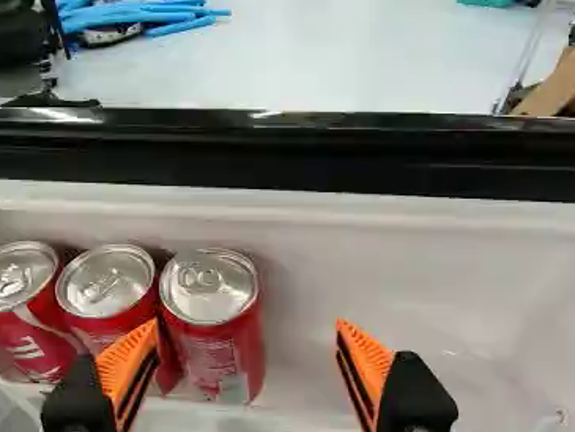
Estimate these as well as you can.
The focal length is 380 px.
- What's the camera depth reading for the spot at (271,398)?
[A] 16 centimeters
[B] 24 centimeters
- [B]
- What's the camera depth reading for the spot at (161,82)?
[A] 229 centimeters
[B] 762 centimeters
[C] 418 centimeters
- [A]
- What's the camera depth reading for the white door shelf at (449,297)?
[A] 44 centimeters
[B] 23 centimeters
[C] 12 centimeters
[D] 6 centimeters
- [B]
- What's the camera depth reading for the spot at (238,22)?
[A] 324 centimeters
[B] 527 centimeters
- [A]
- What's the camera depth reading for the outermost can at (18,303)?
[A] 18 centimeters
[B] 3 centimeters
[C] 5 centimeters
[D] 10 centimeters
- [A]
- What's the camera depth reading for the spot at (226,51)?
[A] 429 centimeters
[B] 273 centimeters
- [B]
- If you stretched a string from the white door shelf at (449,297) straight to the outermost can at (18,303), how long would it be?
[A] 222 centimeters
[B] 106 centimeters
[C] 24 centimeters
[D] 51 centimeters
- [C]
